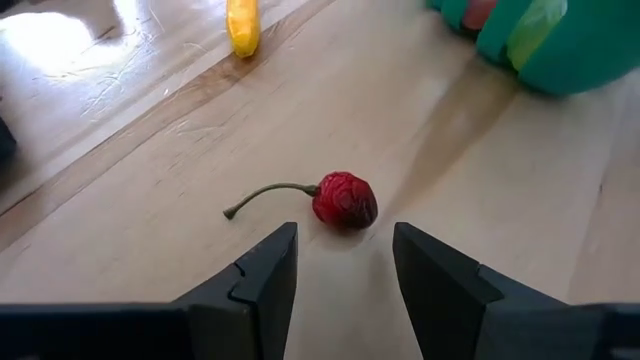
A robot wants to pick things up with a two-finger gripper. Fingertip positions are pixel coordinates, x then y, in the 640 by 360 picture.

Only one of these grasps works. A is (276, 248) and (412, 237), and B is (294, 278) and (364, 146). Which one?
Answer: B

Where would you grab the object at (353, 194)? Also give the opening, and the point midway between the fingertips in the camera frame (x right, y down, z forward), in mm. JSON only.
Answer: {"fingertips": [[337, 261], [340, 162]], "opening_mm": 41, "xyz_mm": [6, 10, 123]}

